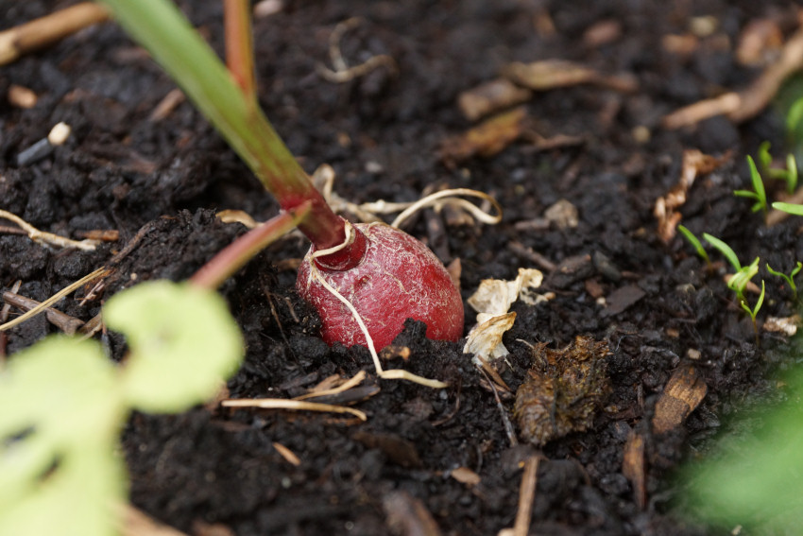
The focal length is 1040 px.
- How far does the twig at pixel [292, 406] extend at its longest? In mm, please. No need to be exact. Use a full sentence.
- Along its longest axis, the twig at pixel [292, 406] measures 22mm.
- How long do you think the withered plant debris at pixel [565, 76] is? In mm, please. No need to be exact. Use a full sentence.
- The real-world length of the withered plant debris at pixel [565, 76] comes to approximately 34mm.
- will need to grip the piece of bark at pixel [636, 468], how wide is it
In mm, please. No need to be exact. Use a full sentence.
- The physical width of the piece of bark at pixel [636, 468] comes out to 4mm.
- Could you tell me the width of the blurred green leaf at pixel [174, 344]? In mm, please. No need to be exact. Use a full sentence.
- The blurred green leaf at pixel [174, 344] is roughly 17mm across.
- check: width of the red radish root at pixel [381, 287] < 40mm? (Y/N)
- Y
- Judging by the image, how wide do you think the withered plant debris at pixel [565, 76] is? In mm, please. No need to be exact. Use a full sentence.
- The withered plant debris at pixel [565, 76] has a width of 7mm.
